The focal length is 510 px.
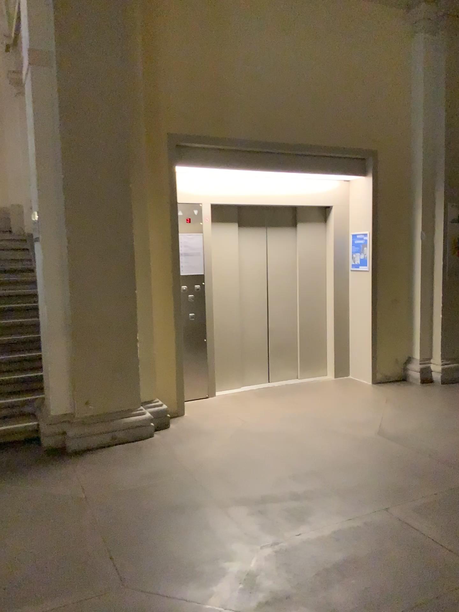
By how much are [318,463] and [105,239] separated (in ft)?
8.00

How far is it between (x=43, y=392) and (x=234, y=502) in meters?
2.01

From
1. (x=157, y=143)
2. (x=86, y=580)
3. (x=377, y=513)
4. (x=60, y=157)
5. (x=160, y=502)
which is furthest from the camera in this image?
(x=157, y=143)

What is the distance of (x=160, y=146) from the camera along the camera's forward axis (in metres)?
4.79

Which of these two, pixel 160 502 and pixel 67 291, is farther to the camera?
pixel 67 291

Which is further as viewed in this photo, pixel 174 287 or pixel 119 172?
pixel 174 287

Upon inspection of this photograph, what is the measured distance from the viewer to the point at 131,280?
436cm

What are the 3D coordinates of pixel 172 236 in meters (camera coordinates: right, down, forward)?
(-0.55, -0.64, 4.82)

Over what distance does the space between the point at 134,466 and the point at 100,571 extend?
1.27 metres

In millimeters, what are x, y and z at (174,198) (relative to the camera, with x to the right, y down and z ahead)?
(-535, -1011, 4879)

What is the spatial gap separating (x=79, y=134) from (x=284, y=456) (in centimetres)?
300

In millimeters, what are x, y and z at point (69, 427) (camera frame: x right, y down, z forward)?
(-1318, 1012, 4176)

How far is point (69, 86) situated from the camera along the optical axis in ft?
13.2

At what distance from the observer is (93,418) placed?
14.0ft

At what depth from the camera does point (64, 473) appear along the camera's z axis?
3.71m

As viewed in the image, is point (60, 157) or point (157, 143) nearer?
point (60, 157)

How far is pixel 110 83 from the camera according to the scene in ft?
13.6

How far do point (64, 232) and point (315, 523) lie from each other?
2888 mm

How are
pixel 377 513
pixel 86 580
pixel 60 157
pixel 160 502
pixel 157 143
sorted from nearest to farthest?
pixel 86 580, pixel 377 513, pixel 160 502, pixel 60 157, pixel 157 143

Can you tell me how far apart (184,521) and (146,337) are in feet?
6.55

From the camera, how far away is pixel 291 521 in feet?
9.69

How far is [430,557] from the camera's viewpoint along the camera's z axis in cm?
258

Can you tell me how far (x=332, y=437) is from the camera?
14.0 feet
